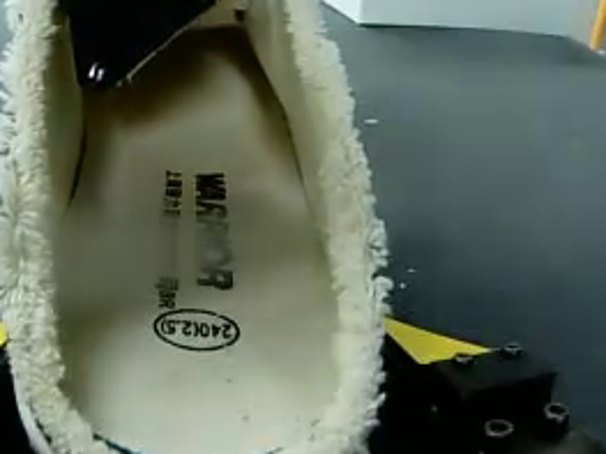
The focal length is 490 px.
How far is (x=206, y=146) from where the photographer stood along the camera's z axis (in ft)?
0.424

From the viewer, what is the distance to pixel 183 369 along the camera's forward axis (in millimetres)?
88

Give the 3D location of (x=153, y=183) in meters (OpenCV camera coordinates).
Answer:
(-0.039, -0.011, 0.123)

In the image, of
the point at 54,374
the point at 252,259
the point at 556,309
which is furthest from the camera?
the point at 556,309

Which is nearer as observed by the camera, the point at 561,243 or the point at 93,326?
the point at 93,326

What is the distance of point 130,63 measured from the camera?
0.118 metres

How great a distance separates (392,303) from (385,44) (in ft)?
0.804

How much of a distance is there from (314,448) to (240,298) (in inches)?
1.59

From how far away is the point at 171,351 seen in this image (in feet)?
0.299

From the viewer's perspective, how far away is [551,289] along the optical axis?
16.1cm

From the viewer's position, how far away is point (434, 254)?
16.9cm

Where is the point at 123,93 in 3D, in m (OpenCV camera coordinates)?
(-0.050, -0.037, 0.126)

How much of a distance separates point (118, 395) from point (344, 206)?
56mm

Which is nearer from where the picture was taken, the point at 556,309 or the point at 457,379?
the point at 457,379

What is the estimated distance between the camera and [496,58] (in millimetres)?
352

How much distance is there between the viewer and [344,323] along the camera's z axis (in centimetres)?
9.0

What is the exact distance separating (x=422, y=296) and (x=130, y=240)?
0.302 ft
